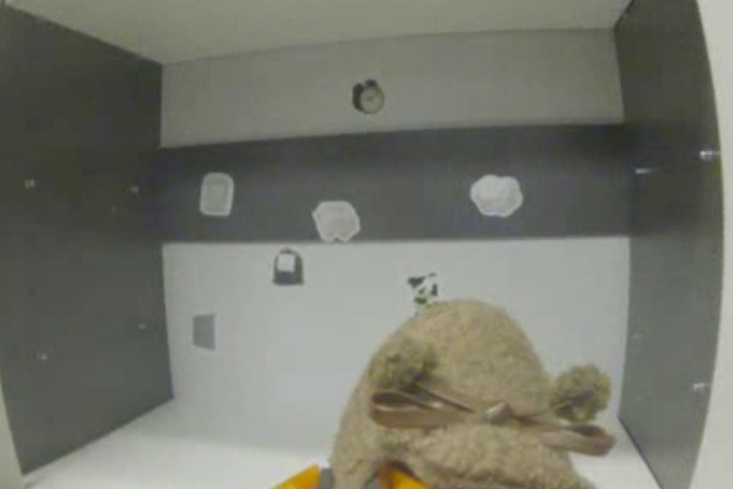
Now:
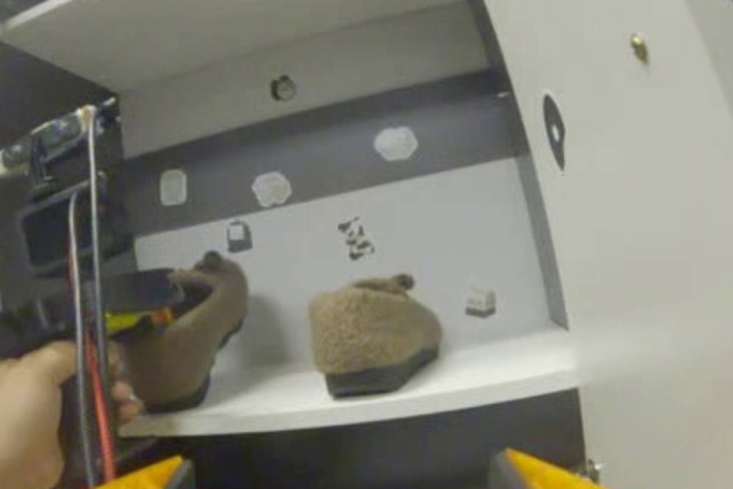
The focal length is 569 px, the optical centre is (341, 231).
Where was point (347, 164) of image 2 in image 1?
[433, 208]
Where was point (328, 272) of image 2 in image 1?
[387, 334]
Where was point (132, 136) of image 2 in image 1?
[173, 121]
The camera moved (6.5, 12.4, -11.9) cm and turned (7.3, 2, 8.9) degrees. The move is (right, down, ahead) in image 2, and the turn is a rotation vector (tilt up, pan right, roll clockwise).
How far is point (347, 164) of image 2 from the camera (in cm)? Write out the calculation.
Match in image 1: (433, 208)
Lens distortion: too large to triangulate
Depth by eye ≈ 68.1 cm
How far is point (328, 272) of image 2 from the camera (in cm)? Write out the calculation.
Match in image 1: (387, 334)
Lens distortion: too large to triangulate
Depth by eye ≈ 67.9 cm
